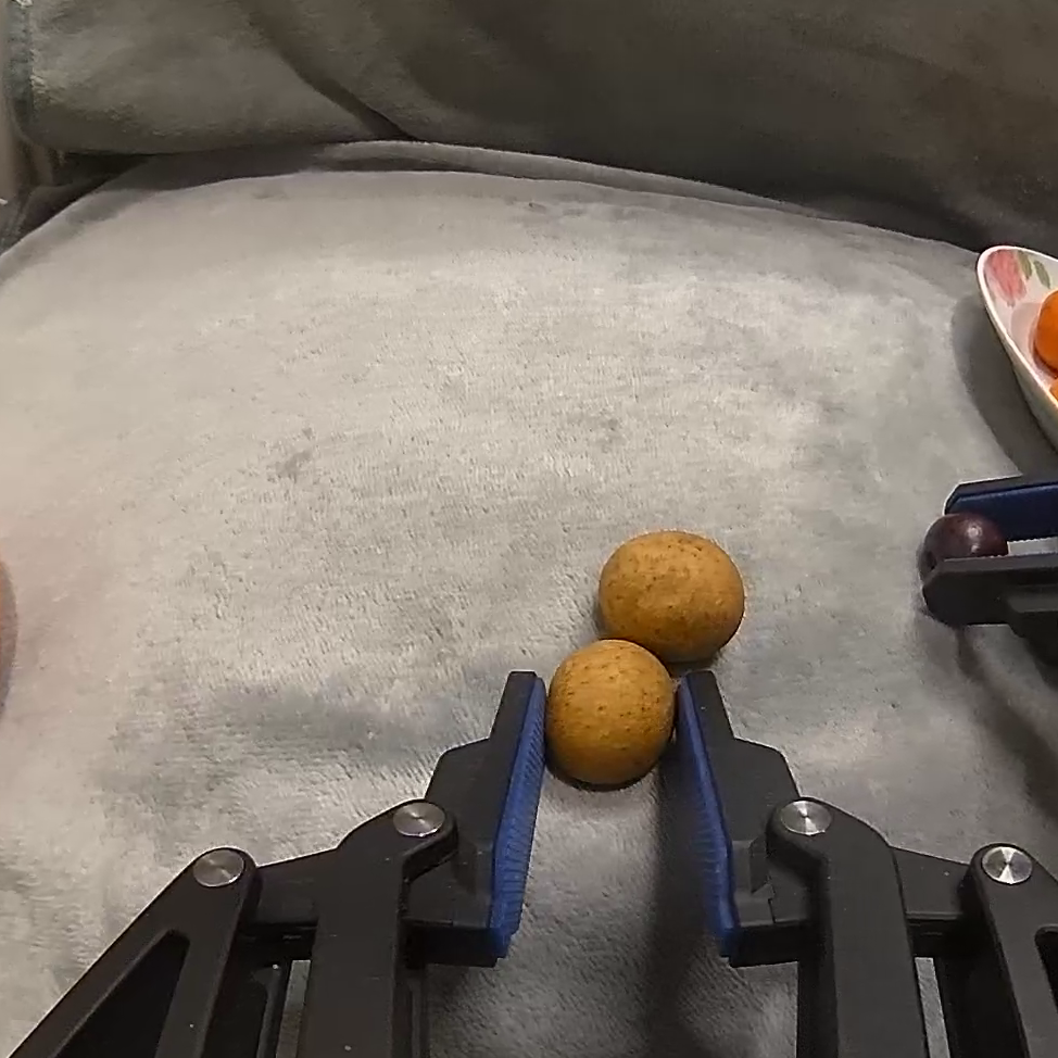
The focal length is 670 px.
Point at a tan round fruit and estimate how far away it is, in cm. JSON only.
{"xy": [609, 697], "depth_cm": 11.2}
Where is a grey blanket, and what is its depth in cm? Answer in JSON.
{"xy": [301, 448], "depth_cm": 15.2}
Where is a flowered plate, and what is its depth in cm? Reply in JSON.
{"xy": [1014, 276], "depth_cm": 24.5}
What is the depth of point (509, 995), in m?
0.089
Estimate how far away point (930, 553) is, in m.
0.162
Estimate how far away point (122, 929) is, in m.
0.078
